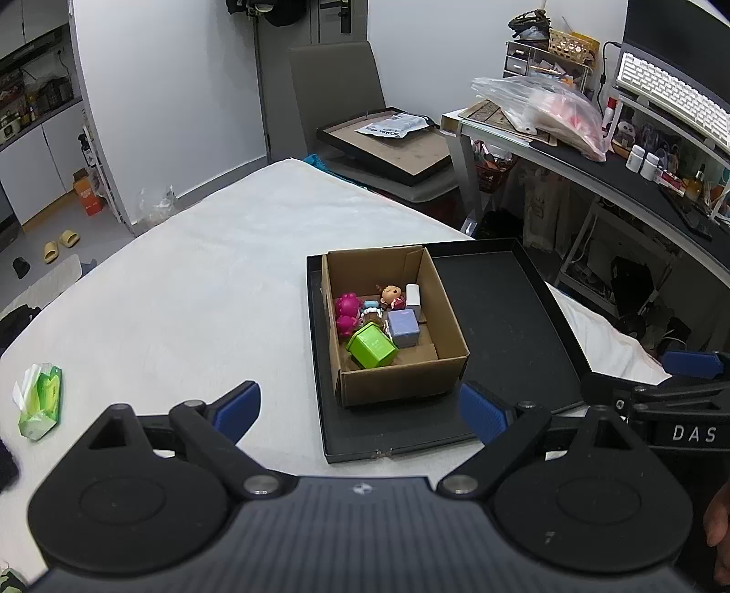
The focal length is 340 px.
Set the gripper width for the purple cube: how wide is it?
[A] 0.024 m [B] 0.041 m
[B]

How far from the camera would you say the green box located at (368, 345) is?
[A] 0.426 m [B] 0.205 m
[A]

I'd like the distance from the camera to the black tray located at (525, 351).
[A] 0.485 m [B] 1.048 m
[A]

